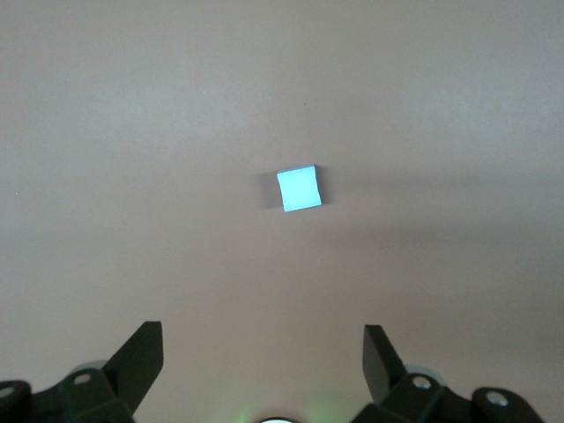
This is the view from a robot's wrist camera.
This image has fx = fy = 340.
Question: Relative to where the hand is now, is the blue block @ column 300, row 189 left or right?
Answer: right

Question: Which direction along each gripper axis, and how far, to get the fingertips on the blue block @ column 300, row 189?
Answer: right: 34 mm, up: 70 mm and forward: 384 mm

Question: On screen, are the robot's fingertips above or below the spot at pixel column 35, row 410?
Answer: above

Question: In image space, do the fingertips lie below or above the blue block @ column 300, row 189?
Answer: below

